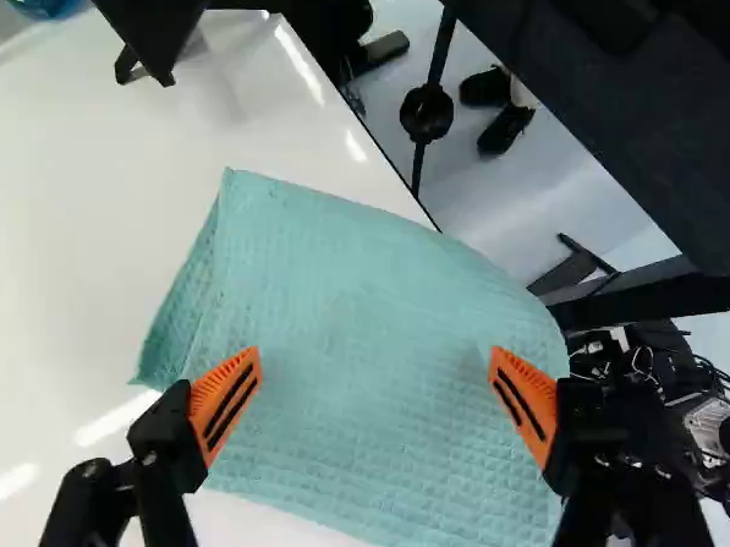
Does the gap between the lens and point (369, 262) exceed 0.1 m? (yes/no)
Yes.
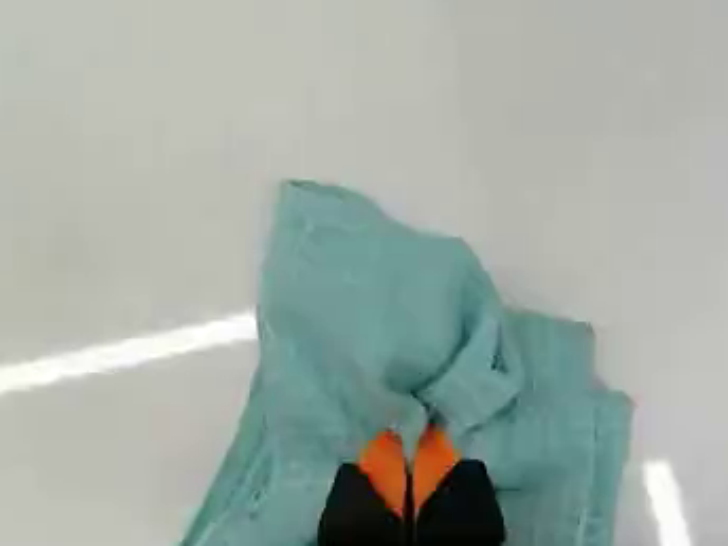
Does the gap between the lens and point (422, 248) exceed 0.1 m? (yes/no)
Yes.
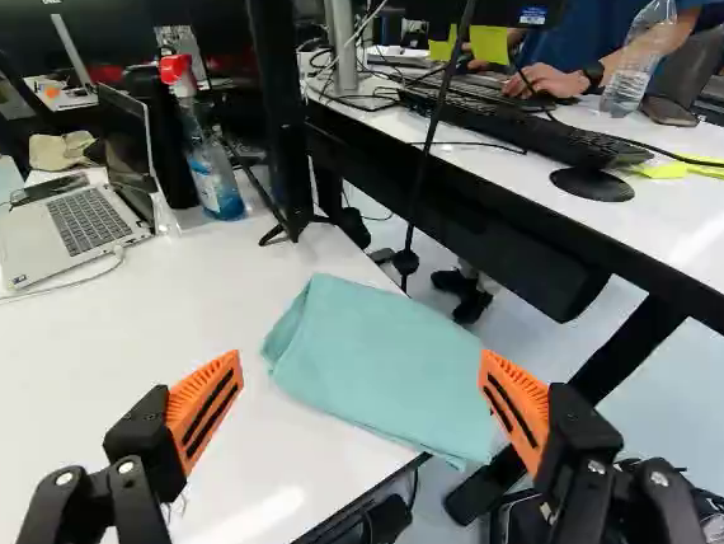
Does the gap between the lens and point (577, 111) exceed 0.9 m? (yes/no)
No.
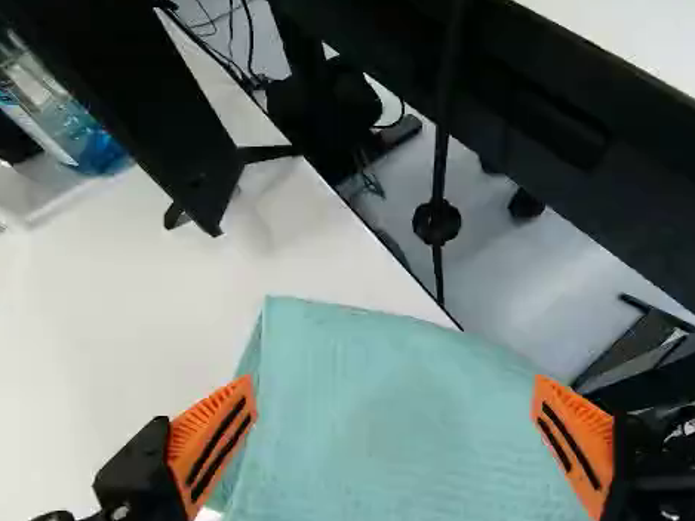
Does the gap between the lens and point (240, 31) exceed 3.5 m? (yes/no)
No.
